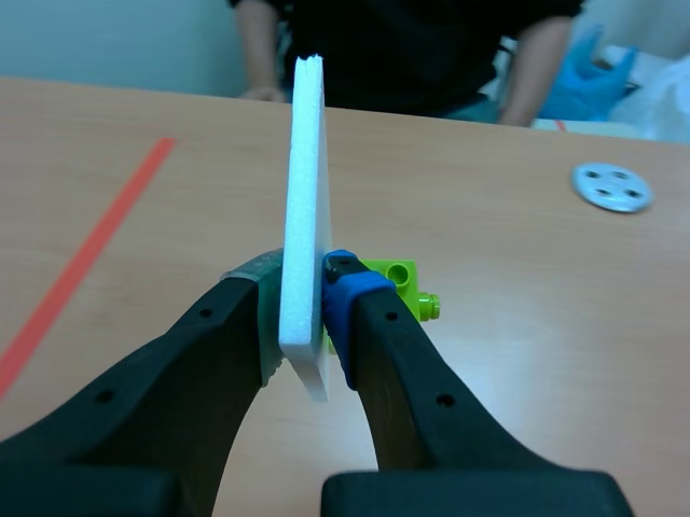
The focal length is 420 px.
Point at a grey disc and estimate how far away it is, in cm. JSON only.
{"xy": [611, 186], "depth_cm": 44.8}
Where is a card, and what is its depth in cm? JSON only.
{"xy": [304, 215], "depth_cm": 10.2}
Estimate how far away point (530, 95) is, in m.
0.671
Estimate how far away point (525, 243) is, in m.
0.404
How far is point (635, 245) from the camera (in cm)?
40.8
